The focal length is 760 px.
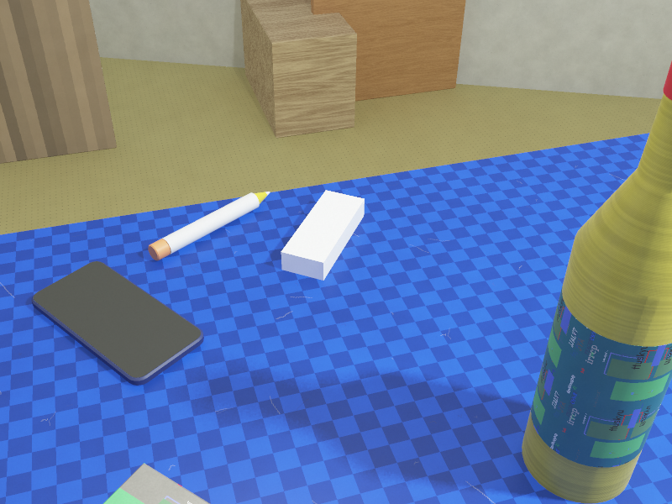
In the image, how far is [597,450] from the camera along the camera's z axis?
48.1 centimetres

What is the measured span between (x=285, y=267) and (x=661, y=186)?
385mm

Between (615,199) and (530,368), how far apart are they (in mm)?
235

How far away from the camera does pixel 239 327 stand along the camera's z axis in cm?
64.7

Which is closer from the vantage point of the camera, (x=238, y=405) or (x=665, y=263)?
(x=665, y=263)

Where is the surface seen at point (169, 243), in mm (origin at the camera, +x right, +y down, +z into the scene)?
(-156, -8, 714)

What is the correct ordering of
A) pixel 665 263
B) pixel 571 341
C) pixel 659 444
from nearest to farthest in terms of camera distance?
pixel 665 263 → pixel 571 341 → pixel 659 444

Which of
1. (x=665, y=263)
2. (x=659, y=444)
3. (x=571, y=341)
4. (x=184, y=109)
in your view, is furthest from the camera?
(x=184, y=109)

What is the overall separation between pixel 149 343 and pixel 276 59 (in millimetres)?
1929

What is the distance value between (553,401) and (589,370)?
0.045 meters

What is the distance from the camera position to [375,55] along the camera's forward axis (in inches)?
107.38

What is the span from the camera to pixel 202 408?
1.892ft

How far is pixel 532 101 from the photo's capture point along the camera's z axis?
9.307 ft

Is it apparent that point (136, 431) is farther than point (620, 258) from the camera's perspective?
Yes

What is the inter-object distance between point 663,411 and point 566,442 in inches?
5.36

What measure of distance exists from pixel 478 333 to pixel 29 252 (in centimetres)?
42.5

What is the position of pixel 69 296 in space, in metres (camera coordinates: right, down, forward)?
(-0.232, 0.039, 0.663)

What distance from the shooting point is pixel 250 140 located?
2.584 m

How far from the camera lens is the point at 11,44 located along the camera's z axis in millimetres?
2237

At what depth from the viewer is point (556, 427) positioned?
1.607 ft

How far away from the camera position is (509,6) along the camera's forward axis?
8.973ft

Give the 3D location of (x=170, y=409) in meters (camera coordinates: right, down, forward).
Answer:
(-0.126, 0.119, 0.576)
